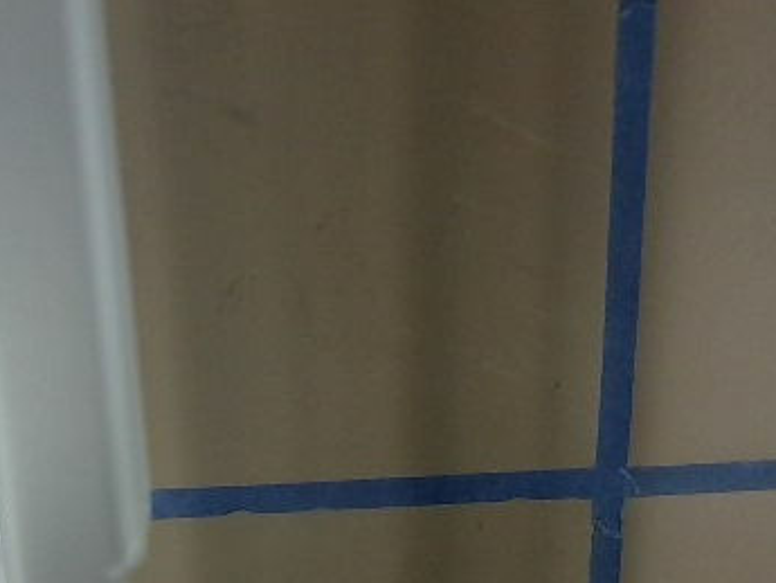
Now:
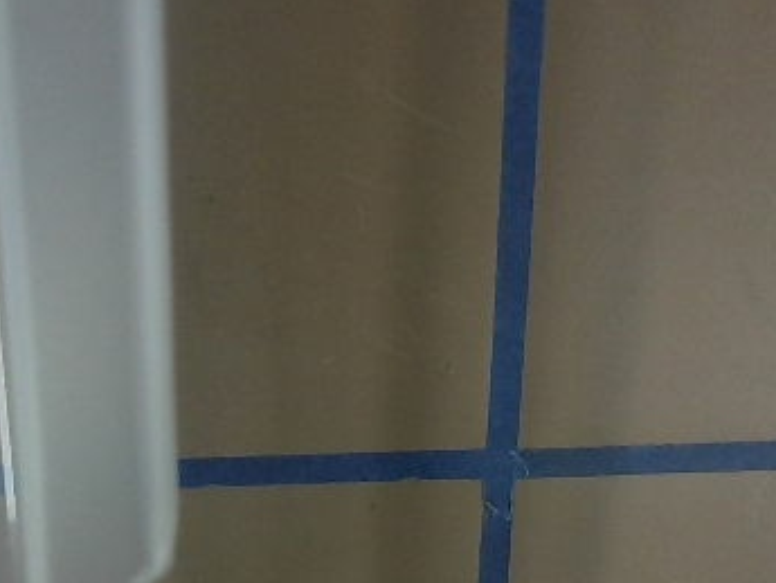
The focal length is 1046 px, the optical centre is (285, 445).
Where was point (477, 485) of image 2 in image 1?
[587, 504]
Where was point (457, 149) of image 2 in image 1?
[566, 169]
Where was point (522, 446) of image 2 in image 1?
[632, 464]
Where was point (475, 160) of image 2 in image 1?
[584, 179]
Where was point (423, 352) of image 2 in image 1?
[532, 372]
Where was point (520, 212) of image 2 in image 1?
[630, 230]
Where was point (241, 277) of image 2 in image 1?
[350, 302]
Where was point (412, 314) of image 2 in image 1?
[521, 334]
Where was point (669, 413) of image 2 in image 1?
out of view
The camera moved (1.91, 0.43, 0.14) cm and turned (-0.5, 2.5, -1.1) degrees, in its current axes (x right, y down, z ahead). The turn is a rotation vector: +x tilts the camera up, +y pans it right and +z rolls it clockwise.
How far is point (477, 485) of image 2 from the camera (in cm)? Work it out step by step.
Same point in image 1: (587, 504)
Lens distortion: small
Without the rotation = (587, 504) rotated by (0.5, -2.5, 1.1) degrees = (537, 500)
Parallax in x = 537 − 477 = 60 px
Pixels from centre = 537 − 285 = 252 px
Depth = (focal length × move right − pixels from centre × move ahead) ÷ parallax = (1046 × 1.91 − 252 × 0.14) ÷ 60 = (1997.86 − 35.28) ÷ 60 = 1962.58 ÷ 60 = 32.7 cm
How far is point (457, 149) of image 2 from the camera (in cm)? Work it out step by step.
Same point in image 1: (566, 169)
Lens distortion: small
Without the rotation = (566, 169) rotated by (0.5, -2.5, 1.1) degrees = (523, 167)
Parallax in x = 523 − 457 = 66 px
Pixels from centre = 523 − 285 = 238 px
Depth = (focal length × move right − pixels from centre × move ahead) ÷ parallax = (1046 × 1.91 − 238 × 0.14) ÷ 66 = (1997.86 − 33.32) ÷ 66 = 1964.54 ÷ 66 = 29.8 cm
